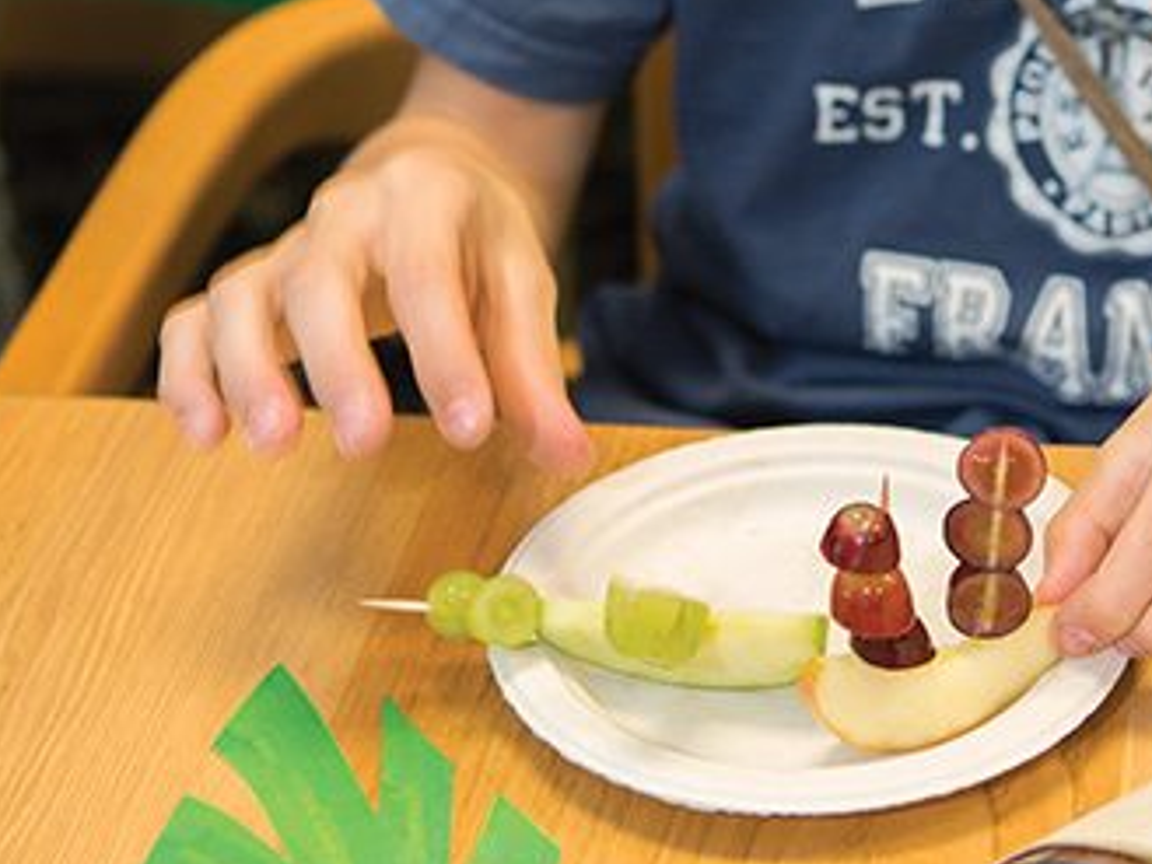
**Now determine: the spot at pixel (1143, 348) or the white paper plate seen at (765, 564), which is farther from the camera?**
spot at pixel (1143, 348)

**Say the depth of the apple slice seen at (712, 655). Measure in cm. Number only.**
91.3

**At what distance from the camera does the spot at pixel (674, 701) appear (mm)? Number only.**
927

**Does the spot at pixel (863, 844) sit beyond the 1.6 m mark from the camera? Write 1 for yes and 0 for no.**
0

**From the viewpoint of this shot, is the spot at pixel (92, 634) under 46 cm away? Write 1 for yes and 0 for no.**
0

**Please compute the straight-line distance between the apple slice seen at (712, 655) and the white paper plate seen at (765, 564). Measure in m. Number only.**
0.064

